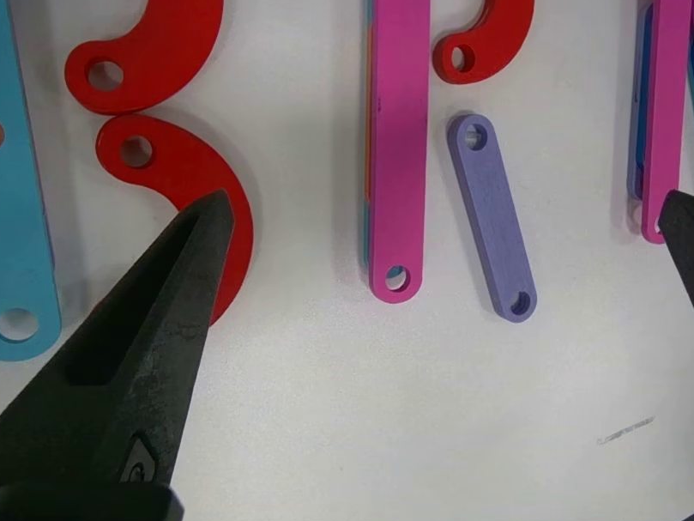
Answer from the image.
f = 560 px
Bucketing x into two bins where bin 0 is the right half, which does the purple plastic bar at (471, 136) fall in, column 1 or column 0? column 0
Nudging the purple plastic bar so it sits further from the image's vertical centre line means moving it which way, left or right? right
